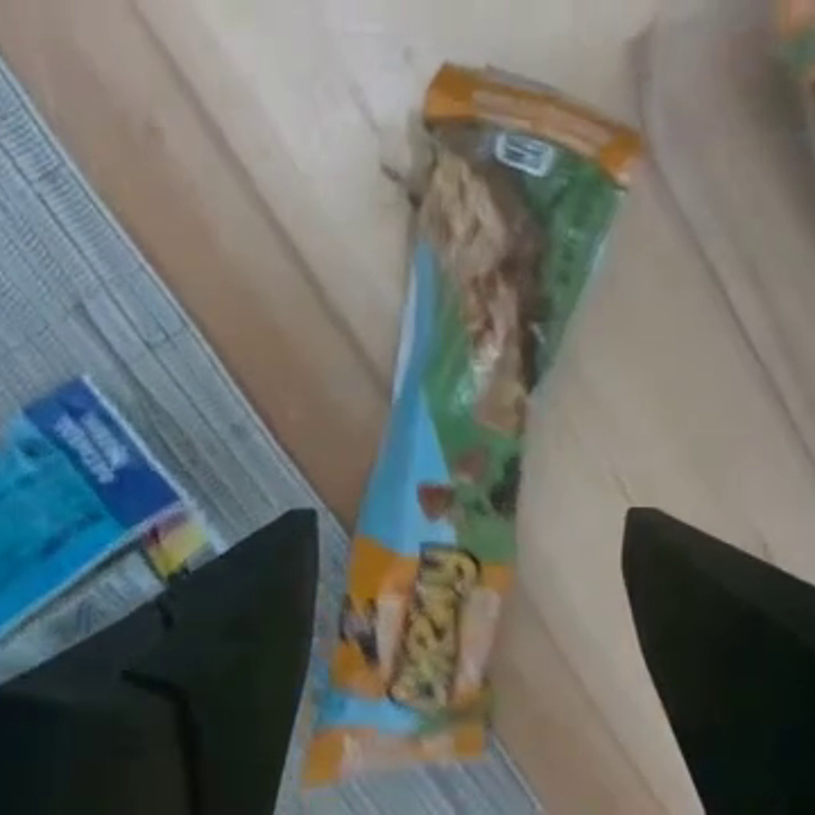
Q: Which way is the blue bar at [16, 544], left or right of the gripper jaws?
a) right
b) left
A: b) left
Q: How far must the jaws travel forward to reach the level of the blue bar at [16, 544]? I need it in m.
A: 0.012 metres.
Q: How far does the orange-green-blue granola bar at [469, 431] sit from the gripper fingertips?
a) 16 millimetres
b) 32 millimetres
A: b) 32 millimetres
